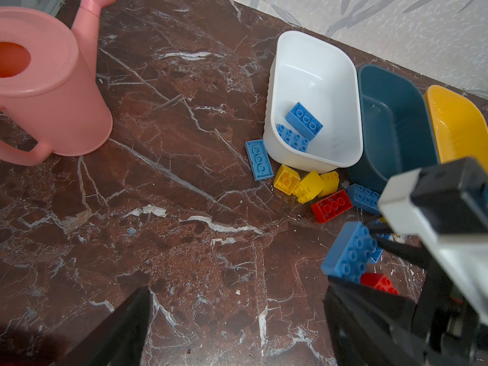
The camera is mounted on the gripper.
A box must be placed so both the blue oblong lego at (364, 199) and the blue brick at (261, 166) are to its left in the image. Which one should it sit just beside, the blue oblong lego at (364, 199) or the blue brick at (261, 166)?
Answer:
The blue oblong lego.
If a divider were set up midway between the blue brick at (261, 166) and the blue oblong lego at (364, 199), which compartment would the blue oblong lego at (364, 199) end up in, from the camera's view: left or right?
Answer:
Right.
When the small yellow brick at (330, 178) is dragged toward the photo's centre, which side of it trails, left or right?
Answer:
Right.
